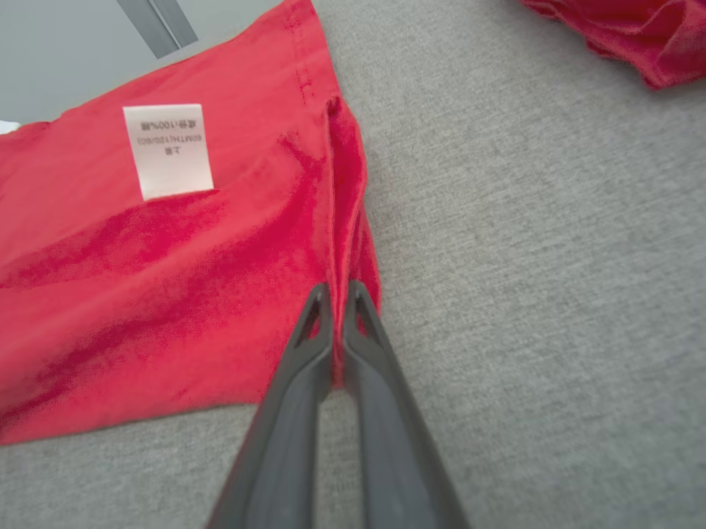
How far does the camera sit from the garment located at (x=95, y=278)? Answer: Depth: 13 cm.
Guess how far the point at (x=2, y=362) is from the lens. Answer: I'd estimate 11 cm.
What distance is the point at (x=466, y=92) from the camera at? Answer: Roughly 15 cm from the viewpoint.
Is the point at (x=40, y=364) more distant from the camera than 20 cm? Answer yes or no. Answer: No
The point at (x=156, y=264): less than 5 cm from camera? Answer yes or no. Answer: No
